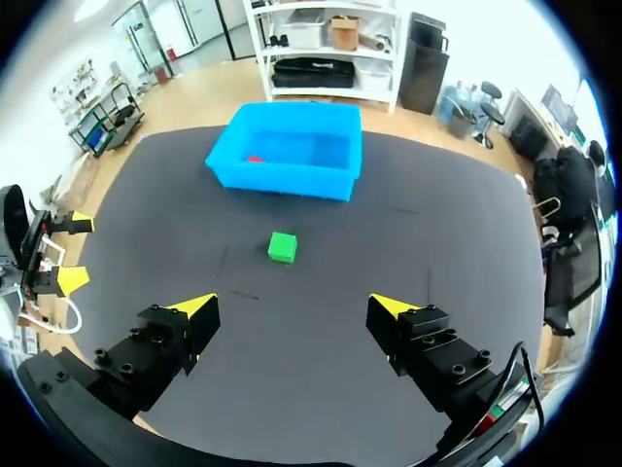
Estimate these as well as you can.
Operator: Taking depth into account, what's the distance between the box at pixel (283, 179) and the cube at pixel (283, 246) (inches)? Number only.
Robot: 3.8
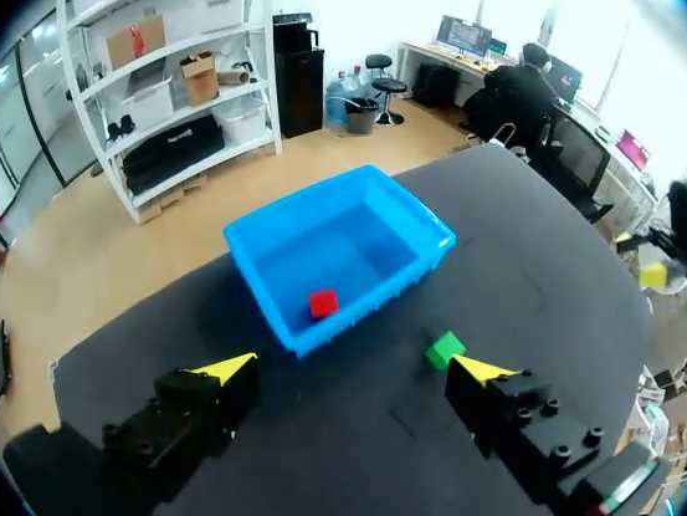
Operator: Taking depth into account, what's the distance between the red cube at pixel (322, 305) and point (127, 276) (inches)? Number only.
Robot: 57.8
